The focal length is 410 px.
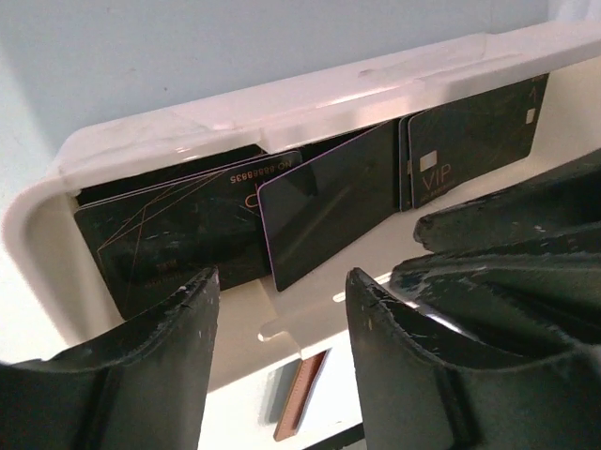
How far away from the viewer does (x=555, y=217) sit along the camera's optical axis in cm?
14.0

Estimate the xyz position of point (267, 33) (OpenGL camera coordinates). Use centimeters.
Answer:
(-1.3, 7.4, -15.5)

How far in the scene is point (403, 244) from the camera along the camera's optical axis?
0.206m

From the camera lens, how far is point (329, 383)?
10.72 inches

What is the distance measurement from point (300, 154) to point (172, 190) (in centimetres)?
5.1

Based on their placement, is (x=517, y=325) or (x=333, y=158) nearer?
(x=517, y=325)

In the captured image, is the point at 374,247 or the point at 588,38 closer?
the point at 588,38

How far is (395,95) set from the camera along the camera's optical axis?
12.1 centimetres

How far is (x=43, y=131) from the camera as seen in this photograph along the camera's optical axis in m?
0.137

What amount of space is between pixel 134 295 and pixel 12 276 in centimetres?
4.9

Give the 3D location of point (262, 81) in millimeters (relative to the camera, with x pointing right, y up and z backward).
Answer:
(-16, 58, -163)

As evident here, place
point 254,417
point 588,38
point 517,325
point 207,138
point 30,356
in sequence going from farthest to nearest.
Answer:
point 254,417 → point 30,356 → point 588,38 → point 517,325 → point 207,138

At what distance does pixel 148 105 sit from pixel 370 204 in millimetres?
111

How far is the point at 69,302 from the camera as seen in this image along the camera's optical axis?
11.0 cm

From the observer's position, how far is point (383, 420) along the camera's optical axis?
0.088 meters

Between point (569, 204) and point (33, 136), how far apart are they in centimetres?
18.4

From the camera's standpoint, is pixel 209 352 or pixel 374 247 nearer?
pixel 209 352

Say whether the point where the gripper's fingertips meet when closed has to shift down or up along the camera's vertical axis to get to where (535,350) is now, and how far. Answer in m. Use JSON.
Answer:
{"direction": "down", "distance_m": 0.018}

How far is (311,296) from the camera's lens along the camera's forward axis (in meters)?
0.179

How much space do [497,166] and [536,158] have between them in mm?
31

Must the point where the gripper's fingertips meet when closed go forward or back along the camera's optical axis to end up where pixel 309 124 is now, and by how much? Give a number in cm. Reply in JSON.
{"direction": "back", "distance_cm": 3.8}

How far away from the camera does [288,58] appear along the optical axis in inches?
6.45

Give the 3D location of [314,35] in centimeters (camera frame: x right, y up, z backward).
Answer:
(0.5, 7.7, -16.4)

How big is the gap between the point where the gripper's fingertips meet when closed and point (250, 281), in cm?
3.6

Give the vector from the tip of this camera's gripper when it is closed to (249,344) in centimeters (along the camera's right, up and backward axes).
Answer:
(-1.4, -2.9, -1.3)

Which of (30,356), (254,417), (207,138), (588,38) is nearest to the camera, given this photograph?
(207,138)

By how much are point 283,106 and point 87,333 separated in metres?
0.093
